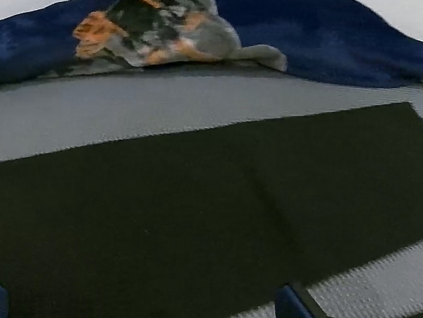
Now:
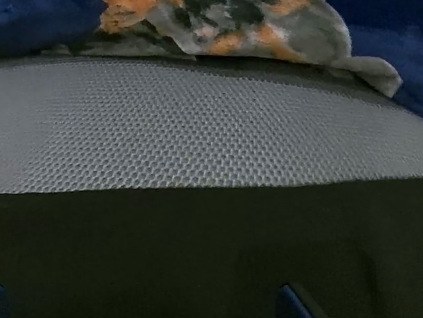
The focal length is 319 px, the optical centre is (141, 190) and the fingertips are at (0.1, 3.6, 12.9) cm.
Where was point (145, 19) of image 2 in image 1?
[104, 47]
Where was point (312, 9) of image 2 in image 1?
[208, 22]
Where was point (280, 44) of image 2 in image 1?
[191, 49]
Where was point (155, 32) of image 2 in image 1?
[112, 54]
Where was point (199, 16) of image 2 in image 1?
[139, 40]
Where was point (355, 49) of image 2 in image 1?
[243, 42]
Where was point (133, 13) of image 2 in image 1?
[96, 44]
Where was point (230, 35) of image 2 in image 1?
[159, 49]
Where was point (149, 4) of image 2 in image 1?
[106, 37]
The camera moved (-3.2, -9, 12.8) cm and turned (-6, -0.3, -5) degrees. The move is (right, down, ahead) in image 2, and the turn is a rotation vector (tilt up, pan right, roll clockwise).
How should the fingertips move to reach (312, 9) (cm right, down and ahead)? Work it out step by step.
Match in image 1: (208, 22)
Lens distortion: too large to triangulate
Depth ≈ 20.1 cm
Right of the camera ≈ 14.0 cm
Down from the camera ≈ -14.8 cm
Offset = (right, down, depth) − fingertips = (14.0, -14.8, 20.1) − (0.1, 3.6, 12.9) = (13.9, -18.4, 7.2) cm
Between the fingers? no
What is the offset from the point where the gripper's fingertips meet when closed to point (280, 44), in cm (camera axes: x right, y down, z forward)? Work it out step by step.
Match in image 1: (191, 49)
Lens distortion: too large to triangulate
Depth ≈ 22.9 cm
Right of the camera ≈ 11.7 cm
Down from the camera ≈ -12.3 cm
Offset = (right, down, depth) − fingertips = (11.7, -12.3, 22.9) − (0.1, 3.6, 12.9) = (11.6, -15.9, 10.0) cm
Between the fingers? no
